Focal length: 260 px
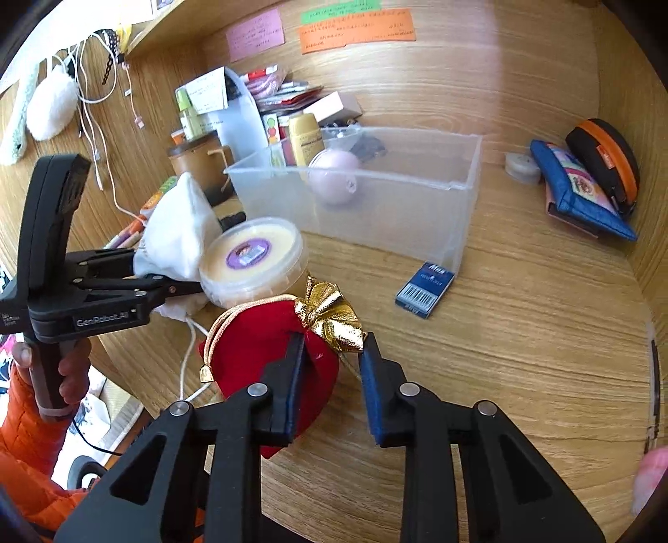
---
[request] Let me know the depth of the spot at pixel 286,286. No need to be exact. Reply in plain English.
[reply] I'd say 13 centimeters.
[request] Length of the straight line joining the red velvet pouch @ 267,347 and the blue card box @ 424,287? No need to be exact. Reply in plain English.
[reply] About 12 centimeters apart.
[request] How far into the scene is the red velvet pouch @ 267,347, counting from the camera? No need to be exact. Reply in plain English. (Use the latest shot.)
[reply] Somewhere near 12 centimeters.
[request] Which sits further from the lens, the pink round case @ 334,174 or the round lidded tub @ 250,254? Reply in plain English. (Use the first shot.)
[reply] The pink round case, by depth.
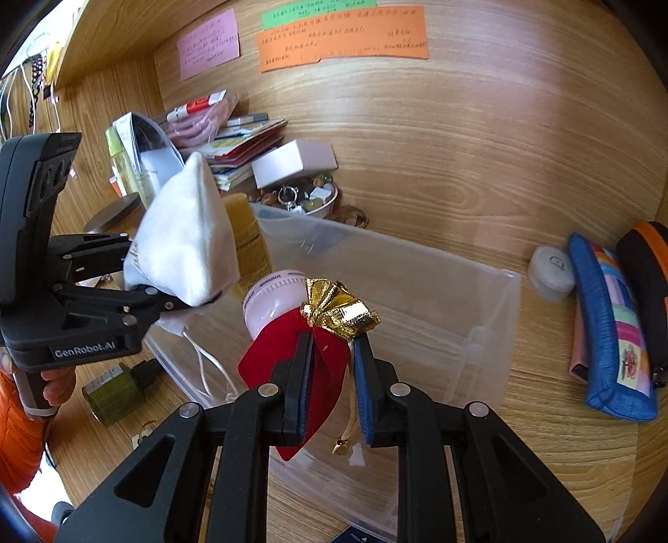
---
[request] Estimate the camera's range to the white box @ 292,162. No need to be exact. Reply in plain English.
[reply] The camera is 25 centimeters from the white box @ 292,162.
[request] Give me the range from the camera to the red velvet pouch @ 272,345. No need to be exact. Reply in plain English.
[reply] About 12 centimeters.
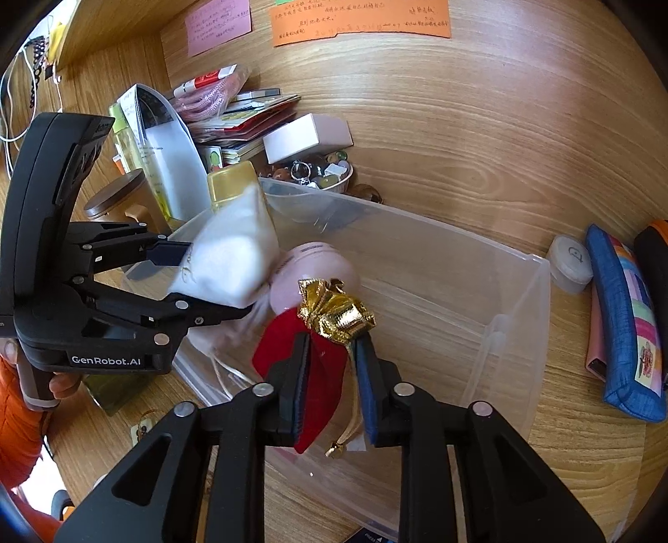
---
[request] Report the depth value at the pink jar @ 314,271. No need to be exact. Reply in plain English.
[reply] I'd say 14 centimeters.
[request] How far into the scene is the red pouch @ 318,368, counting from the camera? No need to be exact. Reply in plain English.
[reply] Somewhere near 11 centimeters.
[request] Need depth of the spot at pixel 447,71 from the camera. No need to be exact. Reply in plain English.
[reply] Depth: 17 centimeters.
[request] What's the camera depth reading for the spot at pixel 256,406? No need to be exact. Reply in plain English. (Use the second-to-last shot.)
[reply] 7 centimeters.
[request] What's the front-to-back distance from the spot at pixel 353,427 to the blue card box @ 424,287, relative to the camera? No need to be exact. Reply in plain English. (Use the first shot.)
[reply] 5 centimeters behind.
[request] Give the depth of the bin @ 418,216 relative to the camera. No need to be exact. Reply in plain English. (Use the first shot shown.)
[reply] Roughly 18 centimeters.
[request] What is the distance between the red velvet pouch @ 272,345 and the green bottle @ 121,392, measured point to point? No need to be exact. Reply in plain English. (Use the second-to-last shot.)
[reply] 16 centimeters or so.
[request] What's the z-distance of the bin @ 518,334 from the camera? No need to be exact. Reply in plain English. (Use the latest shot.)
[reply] I'd estimate 14 centimeters.
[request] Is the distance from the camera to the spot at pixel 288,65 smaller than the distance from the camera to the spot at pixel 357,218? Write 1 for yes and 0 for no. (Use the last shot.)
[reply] 0
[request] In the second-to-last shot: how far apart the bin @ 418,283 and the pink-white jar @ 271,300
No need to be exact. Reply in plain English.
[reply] They're about 11 centimeters apart.
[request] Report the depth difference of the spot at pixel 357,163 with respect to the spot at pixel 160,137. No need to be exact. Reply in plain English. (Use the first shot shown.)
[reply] -13 centimeters.
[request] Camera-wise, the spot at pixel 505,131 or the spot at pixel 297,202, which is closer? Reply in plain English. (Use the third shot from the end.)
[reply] The spot at pixel 297,202, it seems.
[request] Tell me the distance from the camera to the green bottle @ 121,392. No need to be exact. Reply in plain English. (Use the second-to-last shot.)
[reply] The depth is 14 centimeters.
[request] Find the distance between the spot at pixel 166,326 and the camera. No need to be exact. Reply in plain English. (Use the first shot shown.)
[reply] 20 centimeters from the camera.
